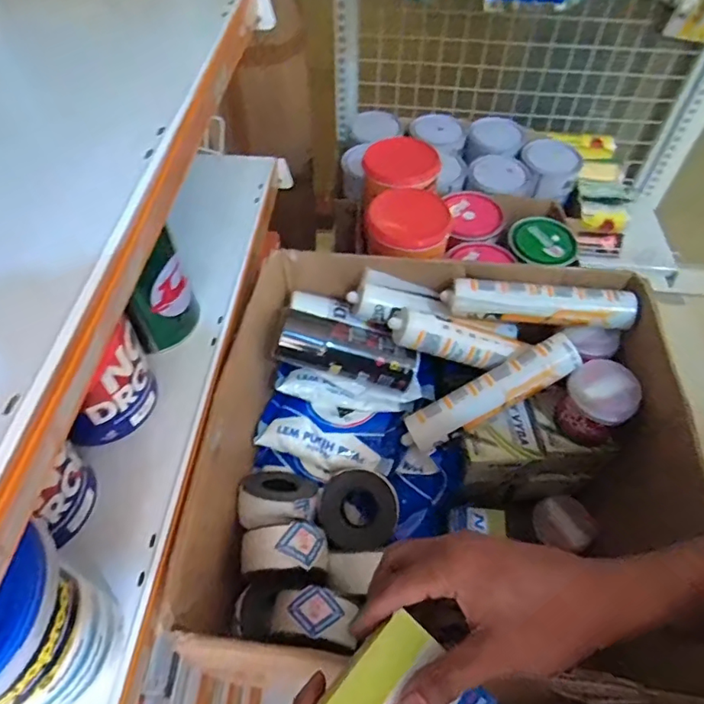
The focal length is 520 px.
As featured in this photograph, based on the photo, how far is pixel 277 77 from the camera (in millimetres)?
1476

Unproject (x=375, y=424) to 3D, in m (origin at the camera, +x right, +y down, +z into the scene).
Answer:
(0.029, 0.089, 0.647)

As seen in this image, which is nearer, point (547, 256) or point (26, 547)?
point (26, 547)

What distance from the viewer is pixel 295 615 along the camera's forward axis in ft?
1.604

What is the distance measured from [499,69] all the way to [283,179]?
1.023 meters

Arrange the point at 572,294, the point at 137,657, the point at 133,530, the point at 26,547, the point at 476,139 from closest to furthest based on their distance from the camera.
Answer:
the point at 26,547, the point at 137,657, the point at 133,530, the point at 572,294, the point at 476,139

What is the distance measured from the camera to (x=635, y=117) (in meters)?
1.679

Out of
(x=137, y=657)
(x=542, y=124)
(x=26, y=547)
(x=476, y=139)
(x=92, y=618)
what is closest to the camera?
(x=26, y=547)

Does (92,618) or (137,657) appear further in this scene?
(137,657)

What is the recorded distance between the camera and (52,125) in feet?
2.364

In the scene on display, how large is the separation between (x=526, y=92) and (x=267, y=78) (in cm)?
75.6

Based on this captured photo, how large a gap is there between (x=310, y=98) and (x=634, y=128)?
1040 mm

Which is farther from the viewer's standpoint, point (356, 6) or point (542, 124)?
point (542, 124)

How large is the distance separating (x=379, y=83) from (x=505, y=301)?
119.4cm

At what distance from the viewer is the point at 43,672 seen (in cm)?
29.3

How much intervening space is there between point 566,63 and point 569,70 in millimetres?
34

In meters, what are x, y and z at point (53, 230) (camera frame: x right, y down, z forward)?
(-0.419, -0.170, 0.733)

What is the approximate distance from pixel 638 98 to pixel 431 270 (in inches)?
56.47

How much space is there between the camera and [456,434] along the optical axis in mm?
609

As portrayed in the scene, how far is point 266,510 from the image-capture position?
1.821 feet

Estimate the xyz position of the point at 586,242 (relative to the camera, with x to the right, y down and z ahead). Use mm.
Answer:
(665, -310, 1481)

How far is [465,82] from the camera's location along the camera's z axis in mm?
1548

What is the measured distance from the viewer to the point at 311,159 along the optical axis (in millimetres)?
1699
